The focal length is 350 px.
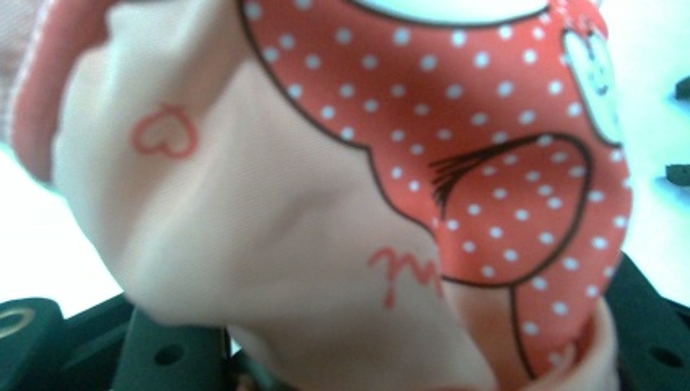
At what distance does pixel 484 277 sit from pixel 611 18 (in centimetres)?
39.0

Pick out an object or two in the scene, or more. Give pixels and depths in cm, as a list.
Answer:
- glove (342, 188): 5.8 cm

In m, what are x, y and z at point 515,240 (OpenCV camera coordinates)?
(0.030, 0.008, 0.061)

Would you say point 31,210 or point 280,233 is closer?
point 280,233

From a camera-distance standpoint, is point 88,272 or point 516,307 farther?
point 88,272

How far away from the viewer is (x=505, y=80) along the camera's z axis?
0.05 metres

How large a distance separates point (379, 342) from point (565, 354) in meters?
0.03

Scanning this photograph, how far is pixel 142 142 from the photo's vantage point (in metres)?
0.06

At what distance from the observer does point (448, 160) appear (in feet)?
0.20

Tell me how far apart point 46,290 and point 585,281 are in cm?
33.1

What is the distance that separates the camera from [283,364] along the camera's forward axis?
0.215 feet

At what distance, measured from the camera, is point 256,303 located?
5.9cm

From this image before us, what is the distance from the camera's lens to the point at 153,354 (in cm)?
6.5

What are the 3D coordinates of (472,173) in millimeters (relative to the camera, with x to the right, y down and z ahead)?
(22, -4, 61)

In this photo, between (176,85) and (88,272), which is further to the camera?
(88,272)

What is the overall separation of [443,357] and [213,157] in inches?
2.07

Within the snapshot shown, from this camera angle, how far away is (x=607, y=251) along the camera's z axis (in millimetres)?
61

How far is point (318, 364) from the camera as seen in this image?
0.07 m
